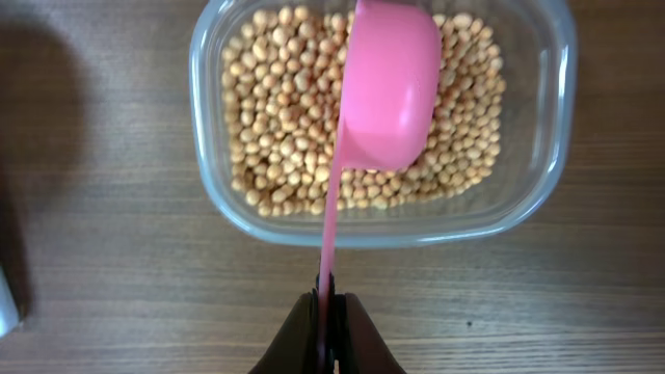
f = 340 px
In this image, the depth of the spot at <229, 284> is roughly 9 inches.
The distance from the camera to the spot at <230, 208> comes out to 6 inches.
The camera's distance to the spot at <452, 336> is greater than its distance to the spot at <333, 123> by 3 inches.
